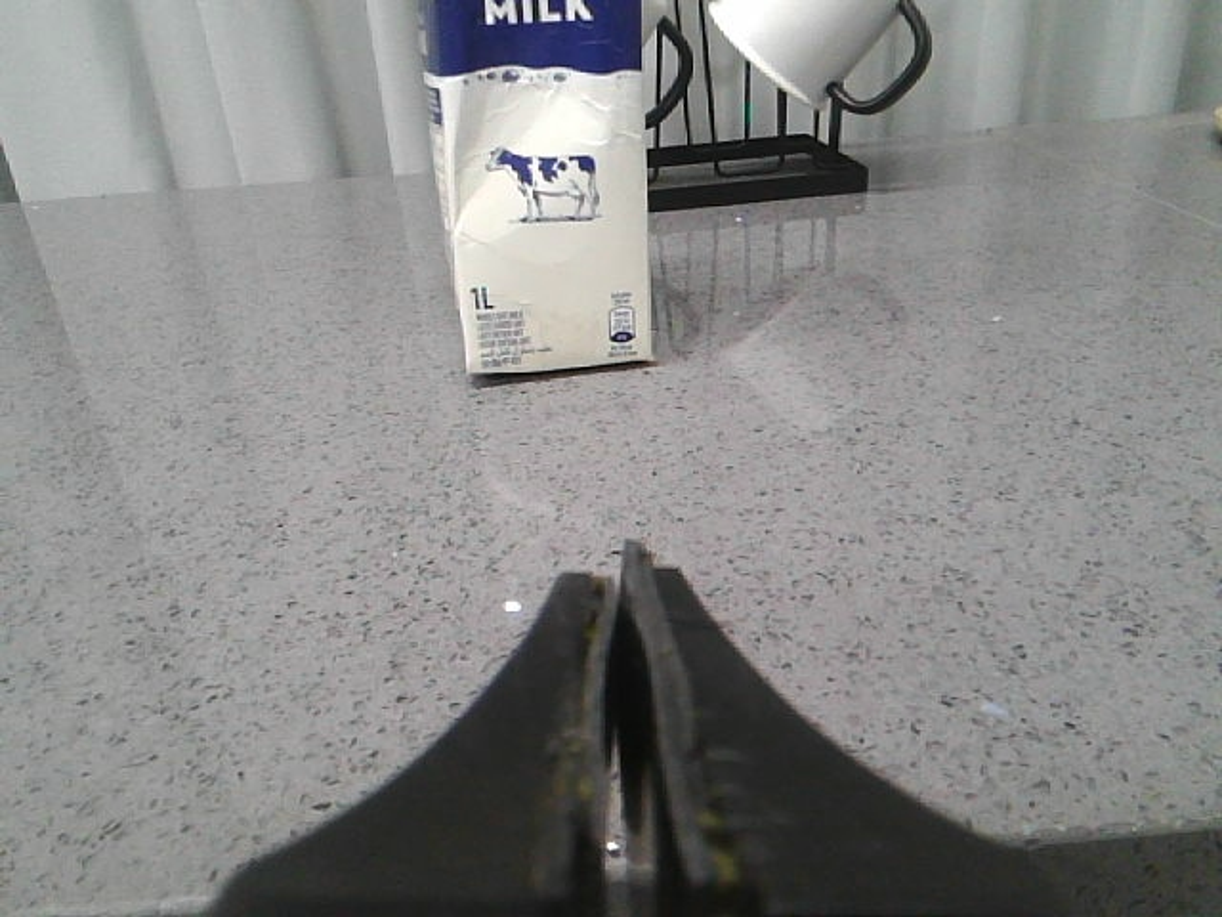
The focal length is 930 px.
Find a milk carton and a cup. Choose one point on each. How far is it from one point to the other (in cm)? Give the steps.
Milk carton: pixel (537, 106), depth ≈ 32.0 cm
Cup: pixel (804, 42), depth ≈ 52.6 cm
Gap across the image ≈ 16.8 cm
Depth gap = 52.6 − 32.0 = 20.6 cm
Distance = √(gap across the image² + depth gap²) = √(16.8² + 20.6²) = 26.6 cm
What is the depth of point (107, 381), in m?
0.394
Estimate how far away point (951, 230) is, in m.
0.507
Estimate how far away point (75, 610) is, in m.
0.251
